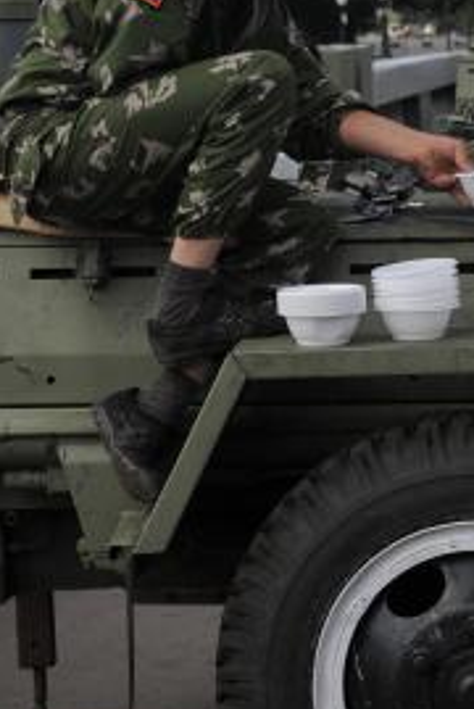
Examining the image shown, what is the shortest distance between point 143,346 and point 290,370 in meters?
0.54

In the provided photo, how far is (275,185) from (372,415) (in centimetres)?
51

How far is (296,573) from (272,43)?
1249mm

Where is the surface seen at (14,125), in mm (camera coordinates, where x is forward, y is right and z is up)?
(4633, -453, 466)

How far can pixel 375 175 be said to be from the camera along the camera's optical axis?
17.4 feet

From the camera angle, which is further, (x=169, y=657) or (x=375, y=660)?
(x=169, y=657)

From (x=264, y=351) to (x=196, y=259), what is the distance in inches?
12.1

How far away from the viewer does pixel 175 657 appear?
21.4 feet

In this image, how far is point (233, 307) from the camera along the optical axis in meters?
4.42

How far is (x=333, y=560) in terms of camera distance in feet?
13.8

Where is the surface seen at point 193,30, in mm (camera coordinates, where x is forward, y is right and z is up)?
(4634, -90, 663)

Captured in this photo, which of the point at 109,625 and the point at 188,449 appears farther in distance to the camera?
the point at 109,625

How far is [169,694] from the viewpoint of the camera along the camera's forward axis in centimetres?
617

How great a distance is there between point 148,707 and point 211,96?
2207 millimetres

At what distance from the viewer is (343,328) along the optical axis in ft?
13.7

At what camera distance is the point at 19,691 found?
6.24 metres

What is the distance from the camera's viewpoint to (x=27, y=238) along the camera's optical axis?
4.62 meters

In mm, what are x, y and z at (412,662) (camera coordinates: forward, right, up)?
(4204, 322, -563)

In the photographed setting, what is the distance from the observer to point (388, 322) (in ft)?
13.9

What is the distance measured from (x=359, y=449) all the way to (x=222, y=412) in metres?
0.28

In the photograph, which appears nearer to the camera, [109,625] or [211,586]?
[211,586]
